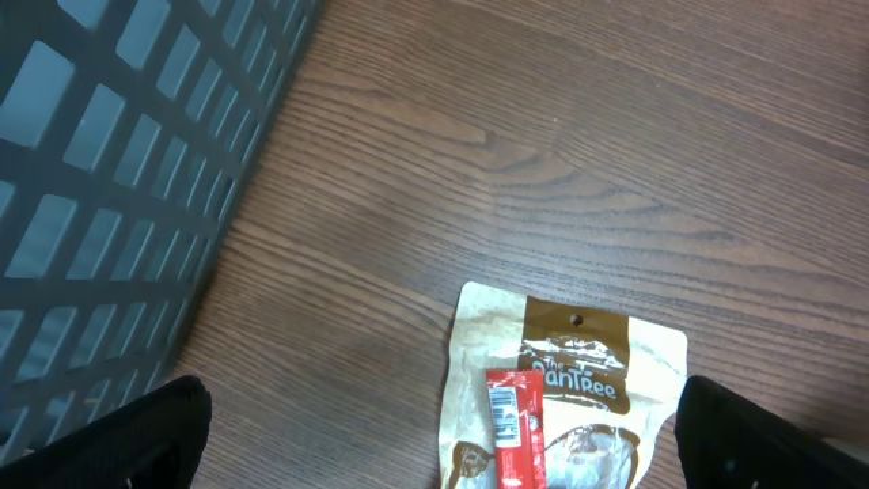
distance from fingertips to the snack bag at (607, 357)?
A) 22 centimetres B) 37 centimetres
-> A)
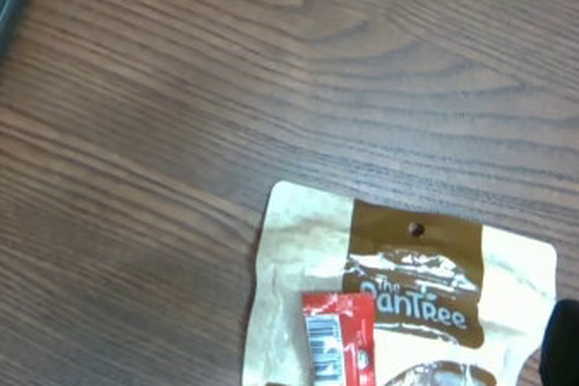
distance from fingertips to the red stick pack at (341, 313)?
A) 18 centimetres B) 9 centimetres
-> A)
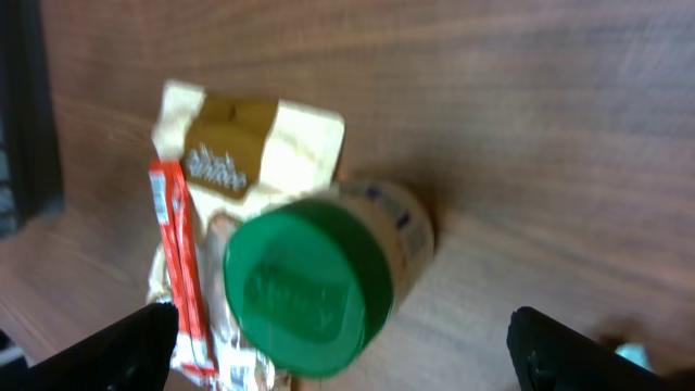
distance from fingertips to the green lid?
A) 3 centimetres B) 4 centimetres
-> A)
